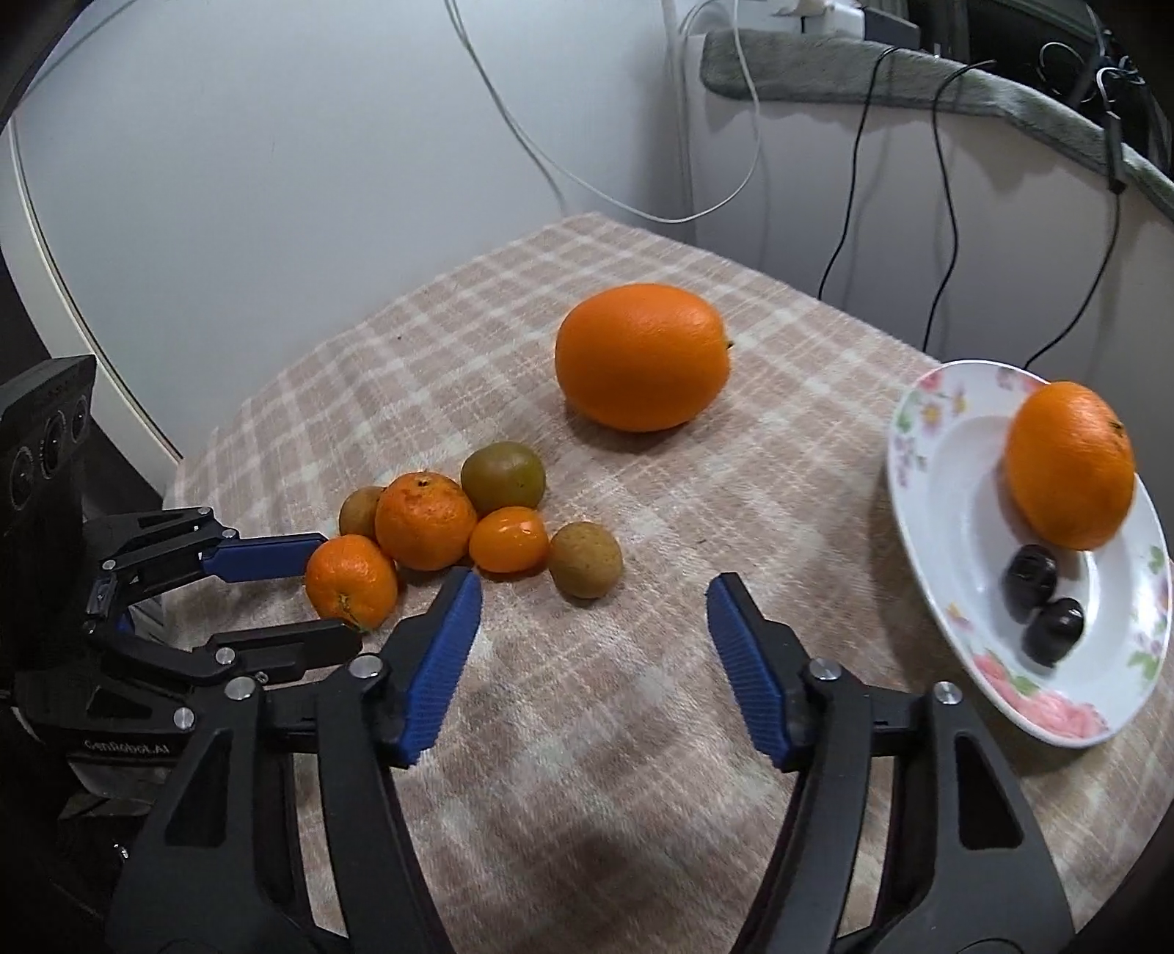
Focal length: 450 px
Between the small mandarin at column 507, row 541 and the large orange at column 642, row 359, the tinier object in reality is the small mandarin.
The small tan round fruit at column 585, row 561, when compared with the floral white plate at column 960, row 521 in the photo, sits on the left.
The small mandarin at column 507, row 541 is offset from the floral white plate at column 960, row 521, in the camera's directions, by 0.176 metres to the left, 0.004 metres down and 0.017 metres forward.
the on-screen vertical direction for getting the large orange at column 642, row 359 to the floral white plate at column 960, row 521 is down
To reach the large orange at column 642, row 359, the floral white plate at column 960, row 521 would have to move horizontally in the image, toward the left.
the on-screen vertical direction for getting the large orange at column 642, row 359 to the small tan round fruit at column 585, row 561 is down
